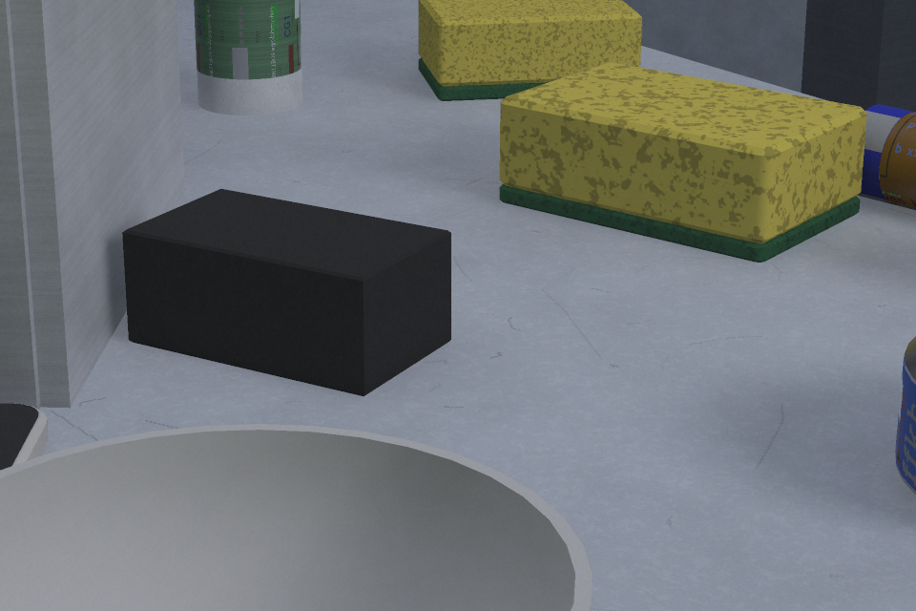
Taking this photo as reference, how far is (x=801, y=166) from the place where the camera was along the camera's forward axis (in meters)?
0.638

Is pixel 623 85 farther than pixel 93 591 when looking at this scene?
Yes

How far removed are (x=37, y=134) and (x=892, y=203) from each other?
0.321 meters

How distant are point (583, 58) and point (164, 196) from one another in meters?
0.244

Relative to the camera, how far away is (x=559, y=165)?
0.671m

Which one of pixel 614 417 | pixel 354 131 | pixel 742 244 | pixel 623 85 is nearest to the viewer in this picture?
pixel 614 417

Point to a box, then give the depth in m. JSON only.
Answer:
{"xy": [289, 289], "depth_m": 0.531}

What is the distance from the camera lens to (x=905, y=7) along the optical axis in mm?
2073

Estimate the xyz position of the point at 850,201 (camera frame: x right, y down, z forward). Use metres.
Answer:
(0.135, -0.036, 0.675)

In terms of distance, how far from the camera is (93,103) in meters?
0.542

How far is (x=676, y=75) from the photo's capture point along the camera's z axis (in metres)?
0.710

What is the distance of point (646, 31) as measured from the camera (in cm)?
385.0

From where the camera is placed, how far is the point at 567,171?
67.0cm

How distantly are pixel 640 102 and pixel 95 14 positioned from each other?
0.209 m

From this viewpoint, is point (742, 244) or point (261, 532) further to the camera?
point (742, 244)

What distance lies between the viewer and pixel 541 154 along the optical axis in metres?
0.675

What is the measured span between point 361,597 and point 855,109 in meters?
0.333

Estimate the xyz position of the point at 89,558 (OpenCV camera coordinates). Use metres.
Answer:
(-0.075, 0.051, 0.398)
